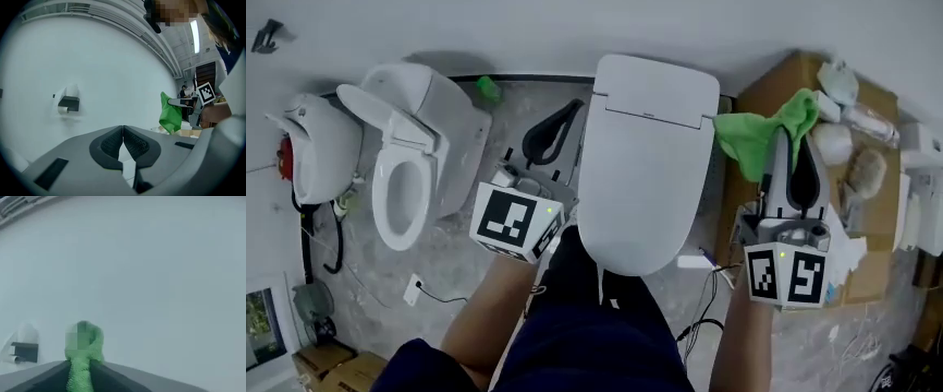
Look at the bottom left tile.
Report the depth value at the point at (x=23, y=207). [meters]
Around 0.990 meters.
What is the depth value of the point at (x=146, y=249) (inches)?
Around 26.8 inches.
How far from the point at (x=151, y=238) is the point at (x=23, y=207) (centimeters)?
Around 151.7 centimeters.
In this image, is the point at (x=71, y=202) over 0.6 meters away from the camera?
Yes.
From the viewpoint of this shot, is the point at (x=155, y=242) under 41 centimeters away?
No.
